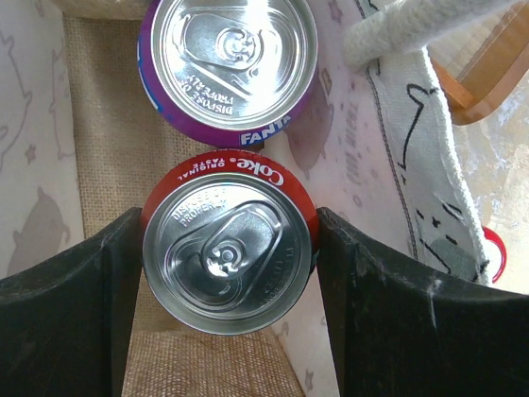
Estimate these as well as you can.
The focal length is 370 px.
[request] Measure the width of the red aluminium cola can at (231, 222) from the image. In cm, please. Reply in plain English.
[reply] Probably around 5.6 cm.
